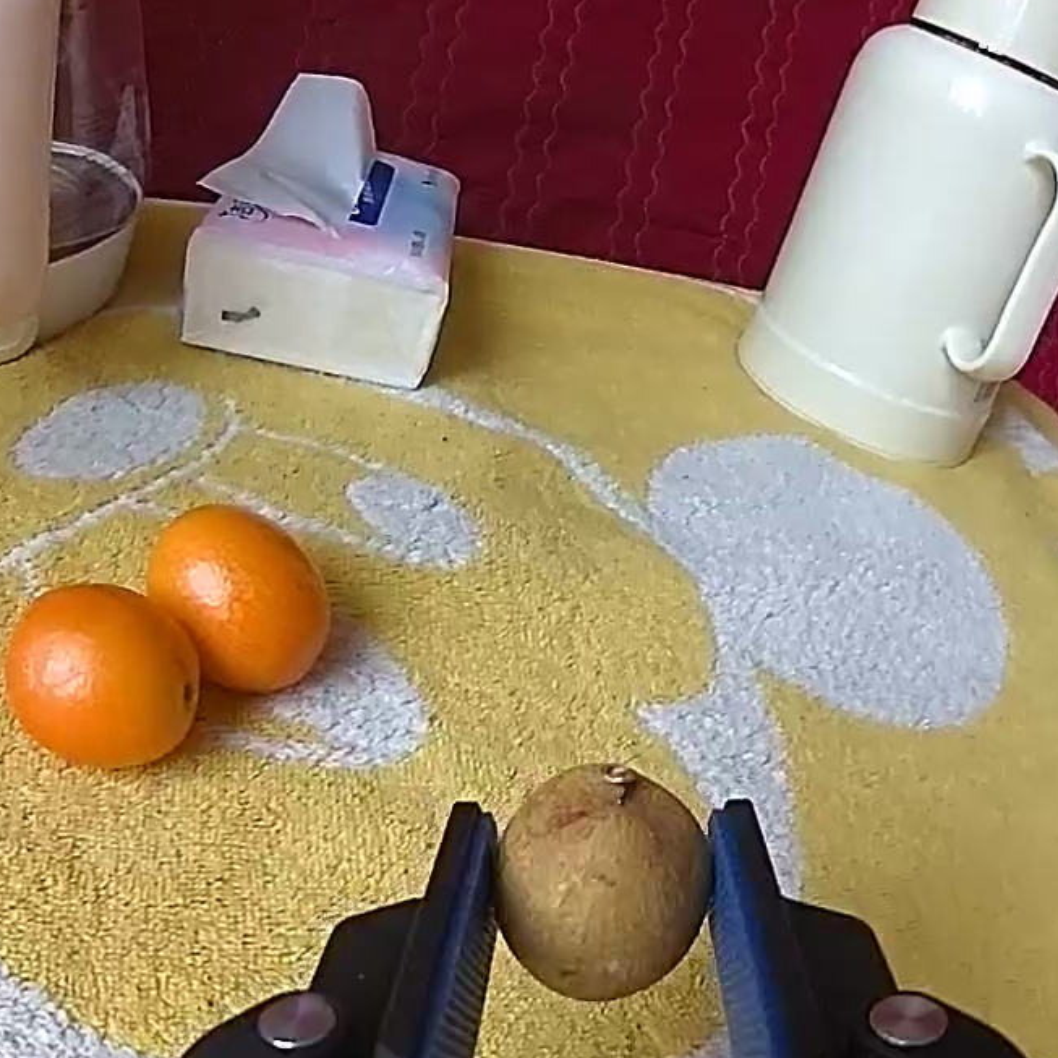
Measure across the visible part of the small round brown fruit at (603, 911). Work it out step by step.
Physical size ≈ 2.9 cm
Edge pixels: (603, 763), (603, 1003)
Size in the image = 1003 − 763 = 240 px
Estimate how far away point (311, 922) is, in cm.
17.8
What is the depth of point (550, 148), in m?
0.828
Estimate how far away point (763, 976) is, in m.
0.087
